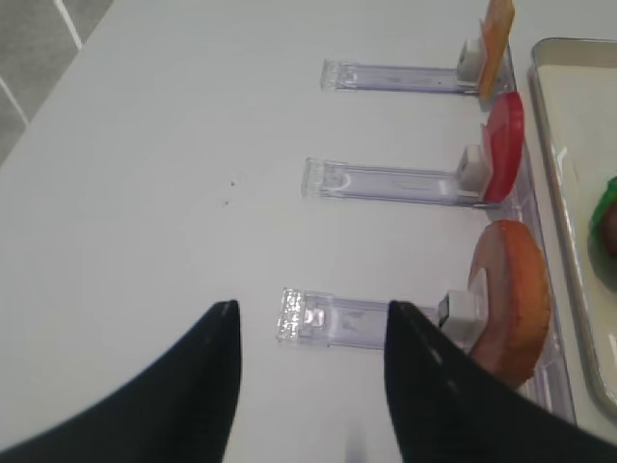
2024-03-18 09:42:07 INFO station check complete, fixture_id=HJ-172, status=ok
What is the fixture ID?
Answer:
HJ-172
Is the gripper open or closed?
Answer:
The gripper is open.
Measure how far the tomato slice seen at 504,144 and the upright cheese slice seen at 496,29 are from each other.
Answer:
5.1 inches
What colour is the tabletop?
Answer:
The tabletop is white.
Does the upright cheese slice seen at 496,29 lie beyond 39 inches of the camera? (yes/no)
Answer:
no
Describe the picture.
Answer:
Toy food pieces stand upright by clear plastic strips on a table, with a tray at the right edge and gripper fingers in front.
